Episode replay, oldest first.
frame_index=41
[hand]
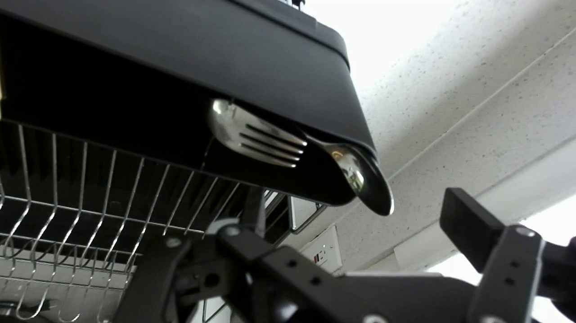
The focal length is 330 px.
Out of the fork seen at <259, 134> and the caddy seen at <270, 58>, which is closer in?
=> The fork.
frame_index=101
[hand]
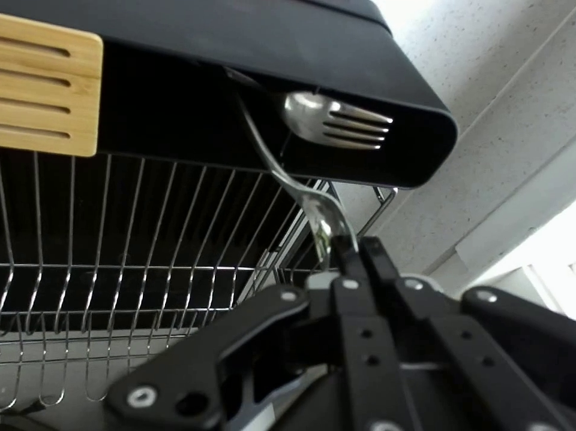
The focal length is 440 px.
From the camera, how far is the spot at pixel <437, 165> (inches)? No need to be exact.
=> 11 inches.
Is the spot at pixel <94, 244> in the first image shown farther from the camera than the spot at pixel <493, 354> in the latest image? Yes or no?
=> Yes.
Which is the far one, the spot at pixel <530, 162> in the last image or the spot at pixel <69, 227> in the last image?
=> The spot at pixel <530, 162> in the last image.
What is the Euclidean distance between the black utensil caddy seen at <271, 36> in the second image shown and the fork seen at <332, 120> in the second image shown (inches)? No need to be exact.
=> 2 inches.
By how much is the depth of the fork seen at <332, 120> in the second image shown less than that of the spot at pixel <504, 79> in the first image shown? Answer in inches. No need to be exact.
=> 7 inches.
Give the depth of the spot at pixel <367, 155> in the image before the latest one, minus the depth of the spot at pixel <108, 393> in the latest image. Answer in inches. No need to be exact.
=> 4 inches.
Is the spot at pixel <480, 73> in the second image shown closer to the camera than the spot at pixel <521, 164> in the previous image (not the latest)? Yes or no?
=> No.
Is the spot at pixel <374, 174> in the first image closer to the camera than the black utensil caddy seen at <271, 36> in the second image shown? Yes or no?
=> Yes.
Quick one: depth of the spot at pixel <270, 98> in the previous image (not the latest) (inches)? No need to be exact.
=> 7 inches.
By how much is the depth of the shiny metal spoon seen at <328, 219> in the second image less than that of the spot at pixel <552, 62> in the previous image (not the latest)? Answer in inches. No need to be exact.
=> 8 inches.
